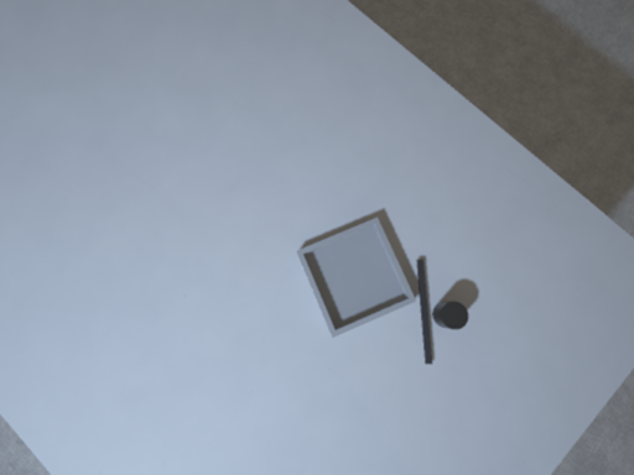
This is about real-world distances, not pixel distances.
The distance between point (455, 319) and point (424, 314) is 43 mm.
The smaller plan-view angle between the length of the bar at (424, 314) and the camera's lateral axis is 88 degrees.
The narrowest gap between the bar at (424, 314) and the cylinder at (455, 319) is 8 mm.
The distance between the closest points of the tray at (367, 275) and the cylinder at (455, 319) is 30 mm.
